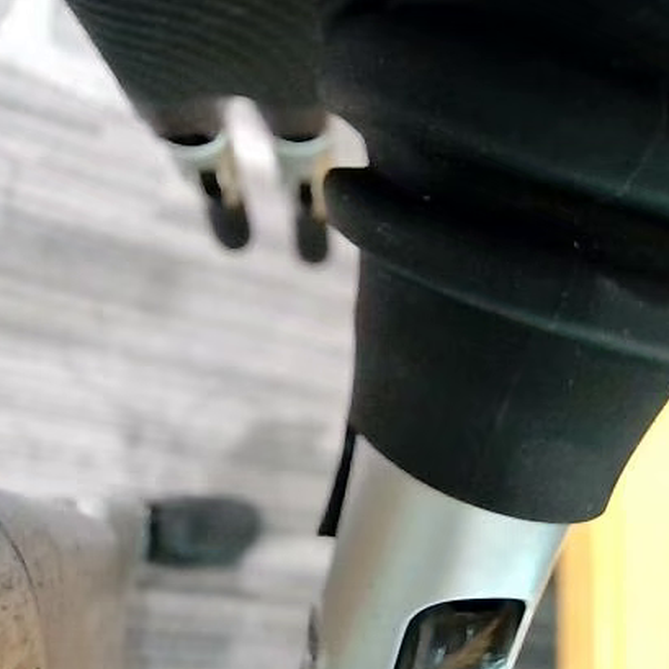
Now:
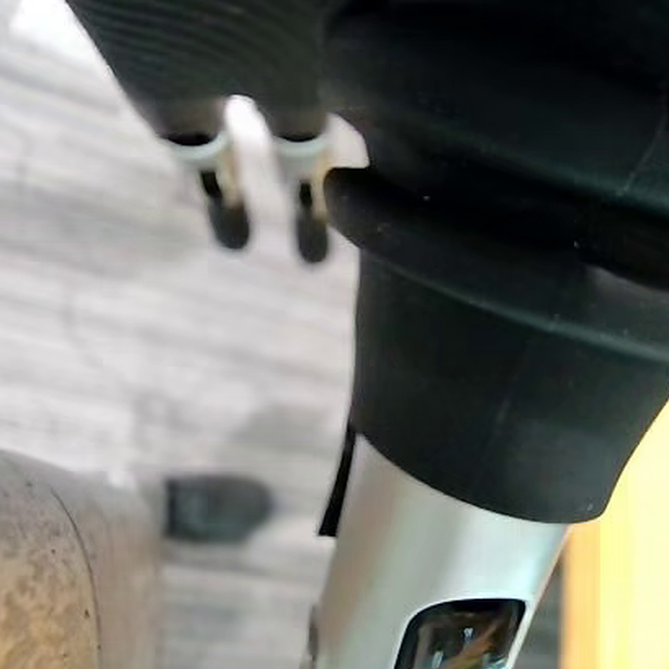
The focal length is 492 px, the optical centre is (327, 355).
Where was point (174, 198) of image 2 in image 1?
[158, 217]
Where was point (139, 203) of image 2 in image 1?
[123, 223]
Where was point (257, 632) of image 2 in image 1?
[249, 658]
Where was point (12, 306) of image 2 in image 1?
out of view
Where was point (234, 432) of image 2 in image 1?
[222, 452]
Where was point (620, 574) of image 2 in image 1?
[616, 587]
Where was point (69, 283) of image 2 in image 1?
[52, 305]
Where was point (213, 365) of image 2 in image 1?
[200, 384]
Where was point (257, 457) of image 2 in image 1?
[246, 476]
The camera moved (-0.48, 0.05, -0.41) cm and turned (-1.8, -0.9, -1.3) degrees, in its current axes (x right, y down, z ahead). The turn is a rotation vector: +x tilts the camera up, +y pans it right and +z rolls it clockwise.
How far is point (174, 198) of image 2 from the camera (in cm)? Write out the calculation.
In image 1: (158, 217)
Lens distortion: small
Corrected for the turn = (158, 217) rotated by (1.8, 0.9, 1.3) degrees = (168, 197)
Shift in x = 168 - 174 = -6 px, too small to triangulate
Estimated depth ≈ 58.1 cm
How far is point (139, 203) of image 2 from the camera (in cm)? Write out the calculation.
In image 1: (123, 223)
Lens distortion: small
Corrected for the turn = (123, 223) rotated by (1.8, 0.9, 1.3) degrees = (133, 203)
Shift in x = 133 - 139 = -6 px, too small to triangulate
Estimated depth ≈ 56.7 cm
